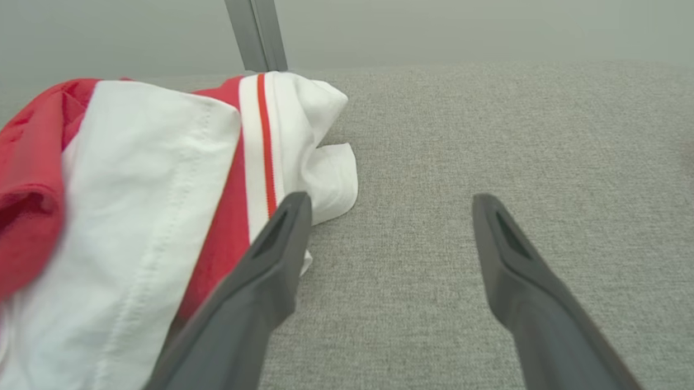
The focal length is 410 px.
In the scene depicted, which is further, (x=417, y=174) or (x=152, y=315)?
(x=417, y=174)

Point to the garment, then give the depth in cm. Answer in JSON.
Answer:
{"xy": [138, 207], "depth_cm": 15.8}

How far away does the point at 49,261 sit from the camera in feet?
0.519

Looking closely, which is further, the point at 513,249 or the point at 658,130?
the point at 658,130

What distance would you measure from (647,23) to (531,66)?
1.289 ft

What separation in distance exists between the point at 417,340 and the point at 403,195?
0.086m

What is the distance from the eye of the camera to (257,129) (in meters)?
0.188

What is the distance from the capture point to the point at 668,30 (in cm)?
57.3

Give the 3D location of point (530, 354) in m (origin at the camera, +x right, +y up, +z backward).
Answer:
(0.033, -0.029, -0.073)

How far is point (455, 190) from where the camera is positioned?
0.760ft

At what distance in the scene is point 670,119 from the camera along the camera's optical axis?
0.272m

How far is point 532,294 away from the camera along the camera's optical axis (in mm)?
76

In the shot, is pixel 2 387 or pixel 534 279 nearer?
pixel 534 279

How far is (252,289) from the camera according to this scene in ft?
0.262

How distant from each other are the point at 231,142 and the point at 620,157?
230 mm

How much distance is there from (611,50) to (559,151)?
498 millimetres

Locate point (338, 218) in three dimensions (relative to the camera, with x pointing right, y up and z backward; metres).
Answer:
(-0.004, -0.012, -0.225)

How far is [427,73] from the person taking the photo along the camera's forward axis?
0.365m
